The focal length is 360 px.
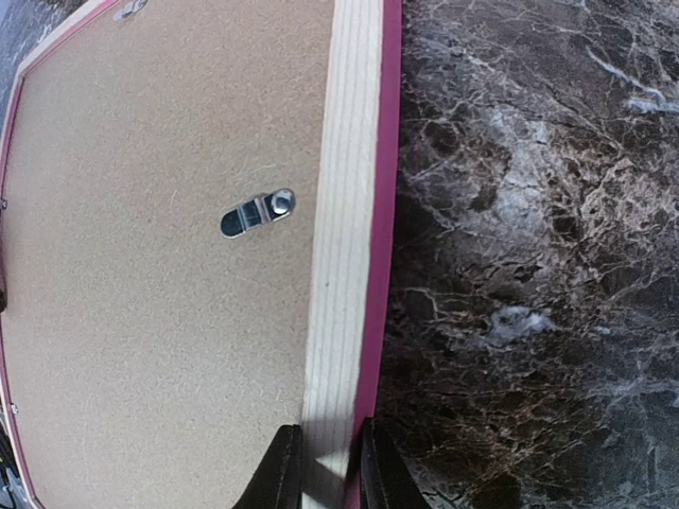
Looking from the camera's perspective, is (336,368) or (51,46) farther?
(51,46)

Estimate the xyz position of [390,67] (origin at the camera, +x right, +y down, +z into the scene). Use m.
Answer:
(0.017, -0.052, 0.091)

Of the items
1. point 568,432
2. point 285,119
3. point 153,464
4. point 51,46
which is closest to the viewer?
point 568,432

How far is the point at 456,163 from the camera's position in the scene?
9.2 centimetres

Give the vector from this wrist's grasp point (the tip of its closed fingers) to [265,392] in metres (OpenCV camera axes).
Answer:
(-0.021, -0.007, 0.017)

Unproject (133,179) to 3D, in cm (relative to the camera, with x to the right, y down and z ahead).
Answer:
(-8.4, -3.2, 13.8)

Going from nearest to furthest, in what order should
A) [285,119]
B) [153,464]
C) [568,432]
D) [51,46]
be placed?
[568,432] < [285,119] < [153,464] < [51,46]

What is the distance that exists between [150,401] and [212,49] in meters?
0.15

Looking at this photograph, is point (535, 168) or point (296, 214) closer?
point (535, 168)

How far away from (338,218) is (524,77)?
6.6cm

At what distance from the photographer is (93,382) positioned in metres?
0.15

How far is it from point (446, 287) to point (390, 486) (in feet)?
0.17

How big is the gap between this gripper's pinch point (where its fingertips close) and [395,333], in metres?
0.04

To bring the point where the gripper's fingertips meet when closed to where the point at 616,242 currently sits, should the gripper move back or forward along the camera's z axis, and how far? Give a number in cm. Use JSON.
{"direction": "back", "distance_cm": 2.0}

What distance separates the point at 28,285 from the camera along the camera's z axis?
0.18 meters

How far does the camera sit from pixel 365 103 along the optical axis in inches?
3.42

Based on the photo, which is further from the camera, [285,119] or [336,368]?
[285,119]

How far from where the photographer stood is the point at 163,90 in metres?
0.13

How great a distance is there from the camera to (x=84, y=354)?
15.4 cm

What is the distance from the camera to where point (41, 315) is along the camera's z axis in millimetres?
174

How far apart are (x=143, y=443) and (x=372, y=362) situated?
12.4cm

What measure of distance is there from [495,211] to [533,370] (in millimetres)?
43

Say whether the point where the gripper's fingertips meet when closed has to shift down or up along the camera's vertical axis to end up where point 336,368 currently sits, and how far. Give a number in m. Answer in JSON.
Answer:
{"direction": "up", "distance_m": 0.024}

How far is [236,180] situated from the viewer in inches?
4.57

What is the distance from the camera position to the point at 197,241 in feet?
0.40

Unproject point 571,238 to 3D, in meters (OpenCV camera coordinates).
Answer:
(0.062, -0.004, 0.079)

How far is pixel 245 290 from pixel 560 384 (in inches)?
3.85
